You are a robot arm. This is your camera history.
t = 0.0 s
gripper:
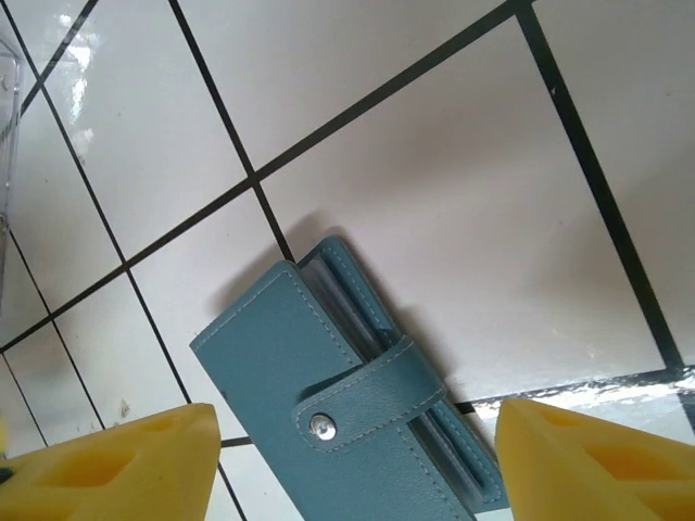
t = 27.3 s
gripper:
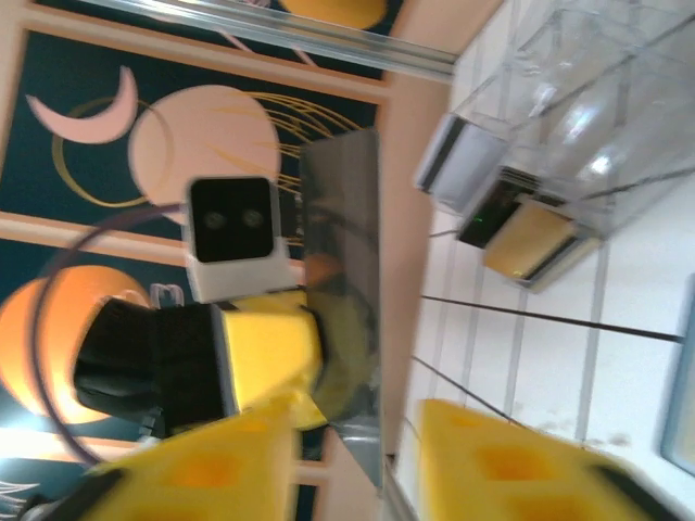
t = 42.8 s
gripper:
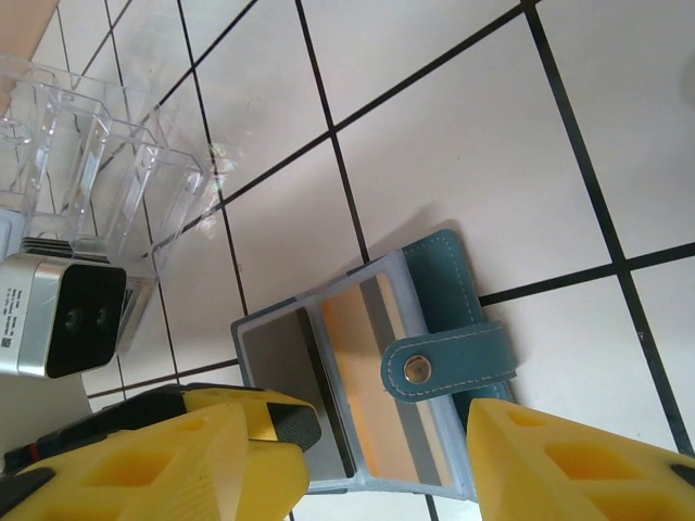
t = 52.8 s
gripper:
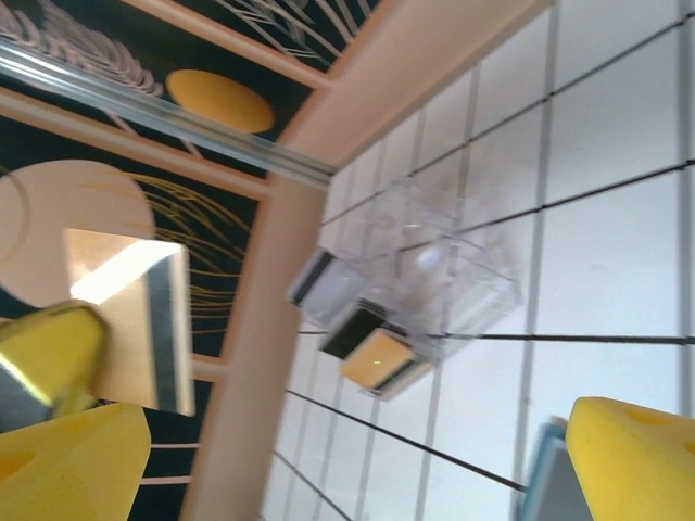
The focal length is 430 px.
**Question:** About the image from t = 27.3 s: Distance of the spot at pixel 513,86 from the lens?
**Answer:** roughly 19.6 inches

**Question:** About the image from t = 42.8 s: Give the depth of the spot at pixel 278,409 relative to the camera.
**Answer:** roughly 7.4 inches

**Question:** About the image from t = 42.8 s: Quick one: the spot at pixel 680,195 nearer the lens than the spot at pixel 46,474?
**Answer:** no

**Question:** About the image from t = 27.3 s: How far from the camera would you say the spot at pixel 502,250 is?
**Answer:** roughly 14.7 inches

